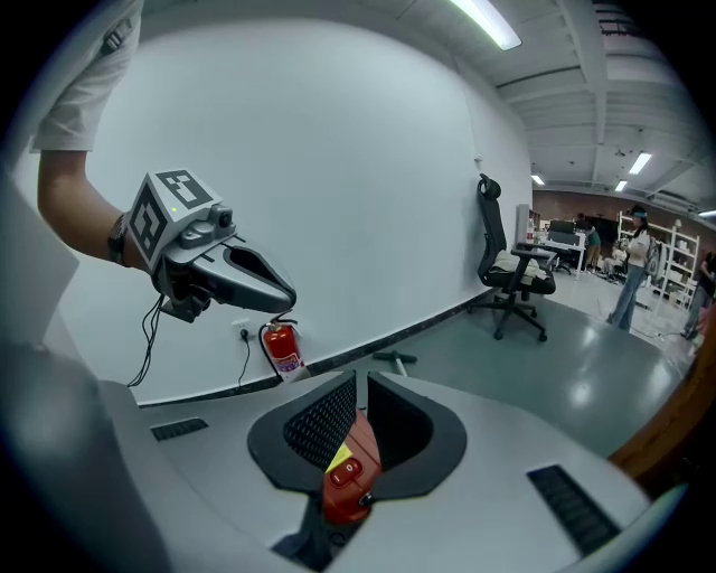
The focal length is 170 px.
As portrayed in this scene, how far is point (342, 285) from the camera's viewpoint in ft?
2.755

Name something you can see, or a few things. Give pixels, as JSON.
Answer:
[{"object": "red switch", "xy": [344, 470]}]

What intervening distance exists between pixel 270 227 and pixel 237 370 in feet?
2.382

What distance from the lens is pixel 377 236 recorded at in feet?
2.769

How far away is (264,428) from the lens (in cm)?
5.8

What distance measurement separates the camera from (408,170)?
805 mm

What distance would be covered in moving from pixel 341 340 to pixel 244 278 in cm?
84.8

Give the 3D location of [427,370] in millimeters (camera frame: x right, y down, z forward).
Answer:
(392, 478, 881)

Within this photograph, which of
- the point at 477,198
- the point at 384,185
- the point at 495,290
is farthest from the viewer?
the point at 495,290

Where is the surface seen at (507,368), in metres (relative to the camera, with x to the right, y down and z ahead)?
(0.879, 0.480, 0.760)

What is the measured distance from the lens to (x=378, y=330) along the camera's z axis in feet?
3.387

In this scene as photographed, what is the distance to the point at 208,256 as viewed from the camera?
0.127m

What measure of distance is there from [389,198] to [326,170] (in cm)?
34.8

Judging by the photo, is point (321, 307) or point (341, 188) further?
point (321, 307)

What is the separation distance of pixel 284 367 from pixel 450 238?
4.140ft

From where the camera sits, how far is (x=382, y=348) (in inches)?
42.72

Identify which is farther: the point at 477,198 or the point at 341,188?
the point at 477,198

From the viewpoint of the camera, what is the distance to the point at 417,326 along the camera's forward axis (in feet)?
3.883
